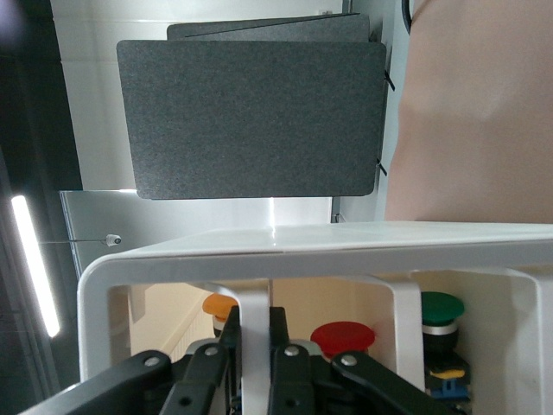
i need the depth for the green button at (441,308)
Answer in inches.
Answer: 8.6 in.
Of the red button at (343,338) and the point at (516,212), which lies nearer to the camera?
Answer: The red button at (343,338).
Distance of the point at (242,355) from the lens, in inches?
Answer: 5.4 in.
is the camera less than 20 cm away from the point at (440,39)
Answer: No.
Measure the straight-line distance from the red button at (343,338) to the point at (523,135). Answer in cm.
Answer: 23.5 cm.
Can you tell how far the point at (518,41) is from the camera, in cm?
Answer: 28.8 cm.
